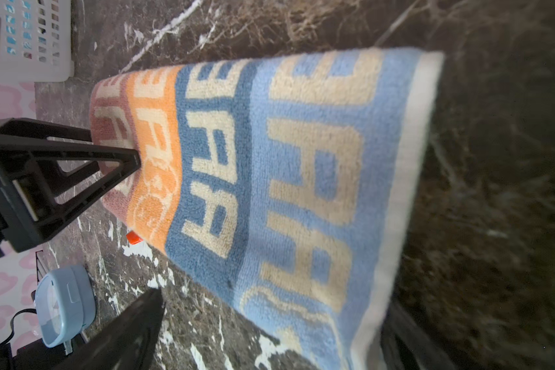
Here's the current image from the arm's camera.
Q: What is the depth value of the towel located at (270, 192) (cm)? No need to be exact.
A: I'd say 11 centimetres.
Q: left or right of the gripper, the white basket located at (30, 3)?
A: Easy: left.
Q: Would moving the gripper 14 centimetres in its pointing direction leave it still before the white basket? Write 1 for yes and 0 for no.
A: 1
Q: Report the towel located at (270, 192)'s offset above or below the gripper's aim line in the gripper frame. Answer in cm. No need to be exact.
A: Shift 3 centimetres up.
